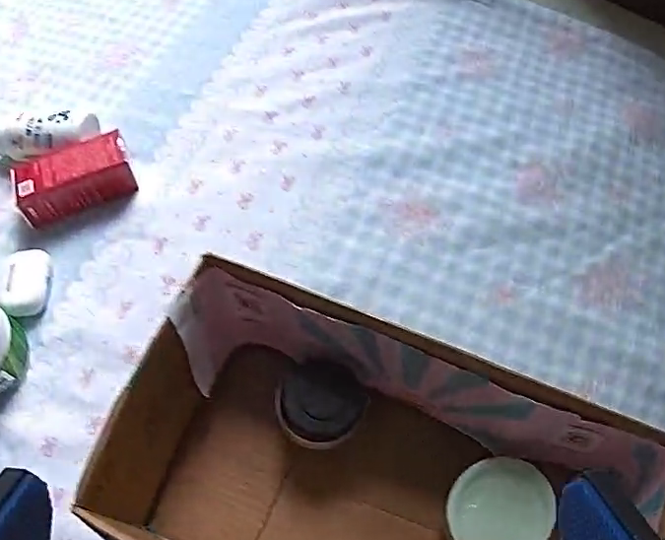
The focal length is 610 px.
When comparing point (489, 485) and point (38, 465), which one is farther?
point (38, 465)

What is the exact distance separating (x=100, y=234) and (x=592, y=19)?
58.6 centimetres

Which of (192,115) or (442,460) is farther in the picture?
(192,115)

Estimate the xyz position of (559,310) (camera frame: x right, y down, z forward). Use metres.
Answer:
(0.179, 0.031, 0.454)

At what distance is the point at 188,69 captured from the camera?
577mm

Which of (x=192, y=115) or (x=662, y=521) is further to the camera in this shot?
(x=192, y=115)

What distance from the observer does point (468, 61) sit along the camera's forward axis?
585 mm

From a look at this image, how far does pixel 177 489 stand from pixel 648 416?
0.35 m

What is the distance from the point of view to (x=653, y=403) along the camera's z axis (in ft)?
1.35

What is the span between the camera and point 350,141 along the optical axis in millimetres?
531

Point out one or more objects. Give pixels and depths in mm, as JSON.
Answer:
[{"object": "white bottle", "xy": [41, 134], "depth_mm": 490}, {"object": "cardboard box", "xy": [141, 448], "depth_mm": 346}, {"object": "pale green-lidded jar", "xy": [499, 508], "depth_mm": 342}, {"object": "dark jar", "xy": [320, 404], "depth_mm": 369}, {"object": "earbud case", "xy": [27, 281], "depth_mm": 448}, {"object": "red carton", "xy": [72, 176], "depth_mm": 469}]

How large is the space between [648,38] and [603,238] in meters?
0.33

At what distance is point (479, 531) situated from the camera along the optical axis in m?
0.34

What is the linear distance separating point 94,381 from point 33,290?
93 mm

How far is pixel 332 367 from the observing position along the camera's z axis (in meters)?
0.38

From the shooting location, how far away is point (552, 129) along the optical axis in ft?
1.78

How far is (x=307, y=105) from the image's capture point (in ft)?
1.81

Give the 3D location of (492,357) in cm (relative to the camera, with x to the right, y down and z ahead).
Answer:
(11.9, 6.4, 43.6)
